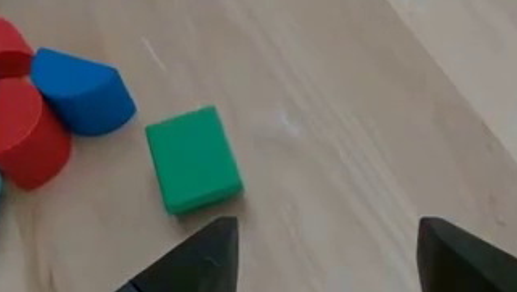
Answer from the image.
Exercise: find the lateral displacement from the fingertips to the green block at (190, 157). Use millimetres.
Around 43 millimetres left.
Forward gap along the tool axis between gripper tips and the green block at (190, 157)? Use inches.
Around 3.6 inches to go.
